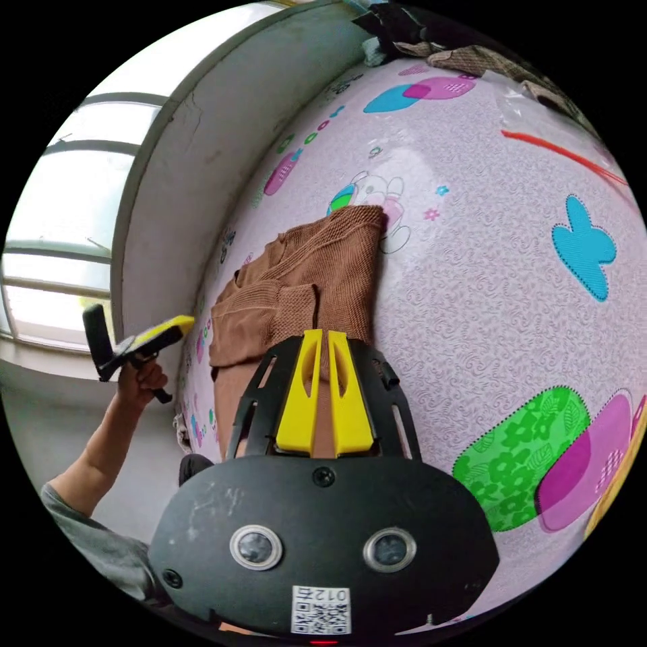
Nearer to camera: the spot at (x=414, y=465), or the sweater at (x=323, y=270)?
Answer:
the spot at (x=414, y=465)
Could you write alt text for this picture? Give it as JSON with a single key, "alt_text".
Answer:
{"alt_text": "Fisheye view of a black gripper with yellow jaws over a folded brown knitted garment on a pale patterned sheet, with a hand holding another black and yellow device near a window."}
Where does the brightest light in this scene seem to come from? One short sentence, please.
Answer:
The brightest light comes from the window on the left, which looks overexposed.
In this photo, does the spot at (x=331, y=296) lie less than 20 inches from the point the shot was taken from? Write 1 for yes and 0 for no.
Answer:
1
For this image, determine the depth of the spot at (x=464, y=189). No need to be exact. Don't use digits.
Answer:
five inches
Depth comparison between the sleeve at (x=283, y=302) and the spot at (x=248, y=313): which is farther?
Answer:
the spot at (x=248, y=313)
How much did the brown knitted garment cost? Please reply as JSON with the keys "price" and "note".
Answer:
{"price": null, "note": "The photo doesn't show what the brown knitted garment cost, so I can't tell."}
